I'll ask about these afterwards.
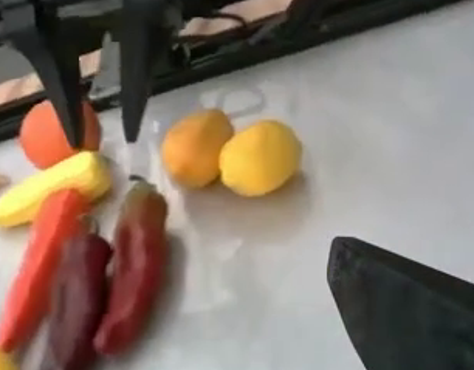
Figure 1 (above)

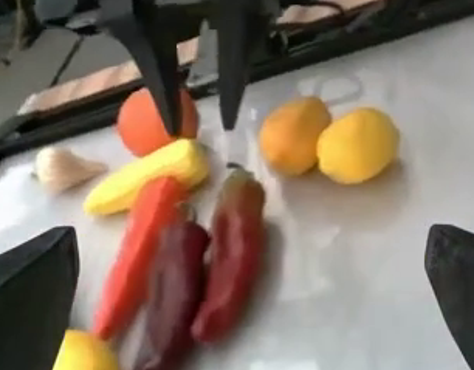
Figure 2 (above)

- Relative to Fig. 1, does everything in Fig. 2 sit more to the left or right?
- right
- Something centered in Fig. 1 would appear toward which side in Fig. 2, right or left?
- right
